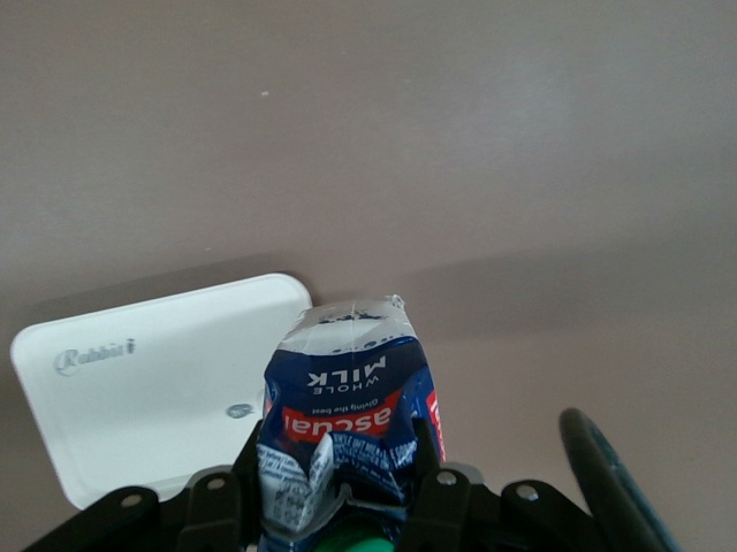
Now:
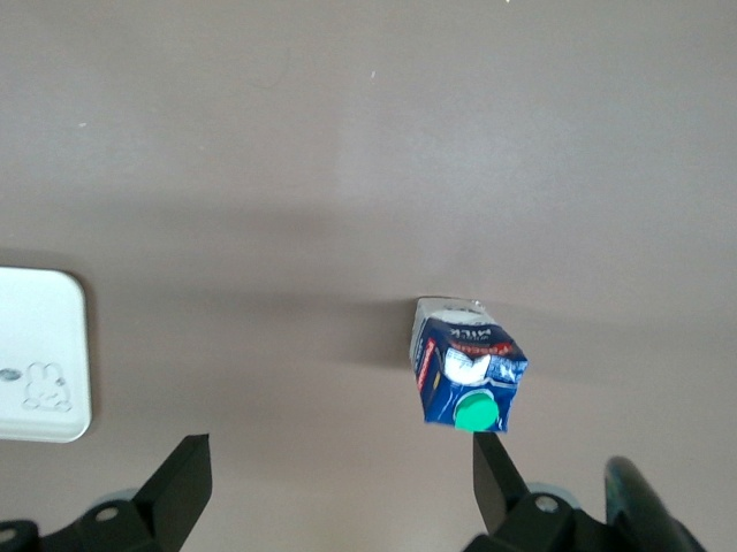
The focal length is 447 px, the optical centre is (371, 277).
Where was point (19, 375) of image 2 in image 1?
[250, 409]
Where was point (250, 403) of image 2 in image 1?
[516, 362]
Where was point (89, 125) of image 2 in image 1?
[271, 93]
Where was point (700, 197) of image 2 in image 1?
out of view
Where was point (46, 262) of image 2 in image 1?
[254, 269]
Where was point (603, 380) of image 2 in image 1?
out of view
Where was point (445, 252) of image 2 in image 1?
[701, 124]
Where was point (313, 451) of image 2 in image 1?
[595, 396]
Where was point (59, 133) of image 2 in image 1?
[239, 113]
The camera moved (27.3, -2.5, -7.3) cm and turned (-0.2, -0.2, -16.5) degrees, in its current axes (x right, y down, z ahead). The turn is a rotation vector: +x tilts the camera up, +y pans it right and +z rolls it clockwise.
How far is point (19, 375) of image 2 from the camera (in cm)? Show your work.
Match in image 1: (250, 409)
Lens distortion: small
Corrected for the turn = (250, 409) rotated by (0.2, 0.2, 16.5) degrees = (220, 368)
Disparity in x = 220 − 19 = 201 px
Pixels from centre = 220 − 371 = -151 px
Depth = (focal length × move right − pixels from centre × move ahead) / disparity = (447 × 27.3 − (-151) × (-7.3)) / 201 = (12203.1 − 1102.3) / 201 = 11100.8 / 201 = 55.2 cm
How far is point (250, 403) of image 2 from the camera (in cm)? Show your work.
Match in image 1: (516, 362)
Lens distortion: small
Corrected for the turn = (516, 362) rotated by (0.2, 0.2, 16.5) degrees = (488, 398)
Disparity in x = 488 − 250 = 238 px
Pixels from centre = 488 − 371 = 117 px
Depth = (focal length × move right − pixels from centre × move ahead) / disparity = (447 × 27.3 − 117 × (-7.3)) / 238 = (12203.1 − (-854.1)) / 238 = 13057.2 / 238 = 54.9 cm
